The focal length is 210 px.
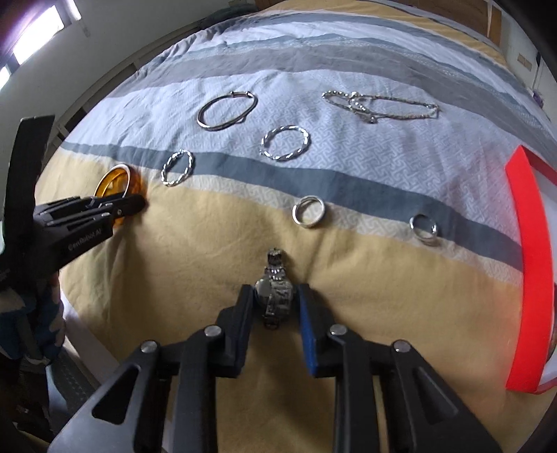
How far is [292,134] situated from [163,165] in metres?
0.128

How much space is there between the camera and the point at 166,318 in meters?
0.112

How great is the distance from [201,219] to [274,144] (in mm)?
82

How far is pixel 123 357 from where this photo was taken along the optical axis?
106mm

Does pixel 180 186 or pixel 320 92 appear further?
pixel 320 92

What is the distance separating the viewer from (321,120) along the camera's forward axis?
0.162m

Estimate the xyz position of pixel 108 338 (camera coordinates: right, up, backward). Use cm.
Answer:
(-13.2, -8.2, -11.5)

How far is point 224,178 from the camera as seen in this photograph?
0.155 m

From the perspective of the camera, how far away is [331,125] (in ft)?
0.513

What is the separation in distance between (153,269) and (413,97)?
0.300 metres

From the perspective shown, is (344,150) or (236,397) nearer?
(236,397)

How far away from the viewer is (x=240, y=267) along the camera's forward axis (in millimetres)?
119

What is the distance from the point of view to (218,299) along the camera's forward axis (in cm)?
11.3

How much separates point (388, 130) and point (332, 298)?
0.468 feet

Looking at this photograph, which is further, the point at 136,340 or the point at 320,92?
the point at 320,92

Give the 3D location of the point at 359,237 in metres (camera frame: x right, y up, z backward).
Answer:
(0.047, -0.001, -0.113)

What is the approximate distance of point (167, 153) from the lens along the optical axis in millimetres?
190

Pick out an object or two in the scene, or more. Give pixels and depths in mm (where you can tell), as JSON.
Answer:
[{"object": "red-rimmed tray", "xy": [528, 244]}, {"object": "plain silver bangle", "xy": [226, 112]}, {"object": "silver wristwatch", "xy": [275, 296], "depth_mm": 106}, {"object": "chain bracelet", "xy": [379, 105]}, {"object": "striped bedspread", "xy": [278, 52], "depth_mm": 286}]
